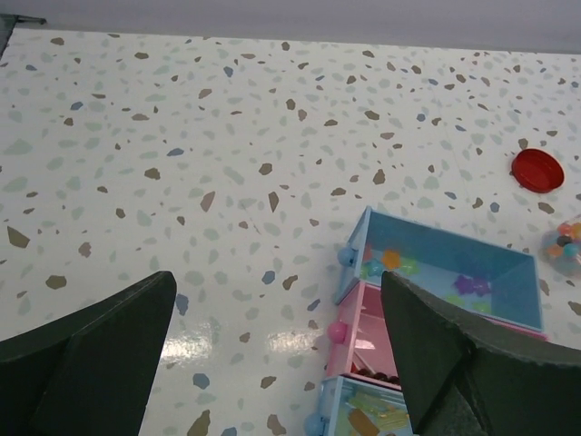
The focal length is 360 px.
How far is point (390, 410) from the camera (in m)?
0.32
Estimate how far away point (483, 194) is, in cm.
44.5
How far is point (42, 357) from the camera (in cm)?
7.0
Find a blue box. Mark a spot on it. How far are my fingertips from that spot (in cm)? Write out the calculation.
Where the fingertips would meet: at (276, 279), depth ≈ 14.8 cm
Blue box: at (434, 256), depth ≈ 37.2 cm
Ahead = object depth - fingertip depth = 37.2 - 14.8 = 22.4 cm
Right of the fingertips ≈ 15.4 cm
Down from the fingertips ≈ 1.3 cm
Total distance = √(ahead² + right² + down²) = √(22.4² + 15.4² + 1.3²) = 27.2 cm
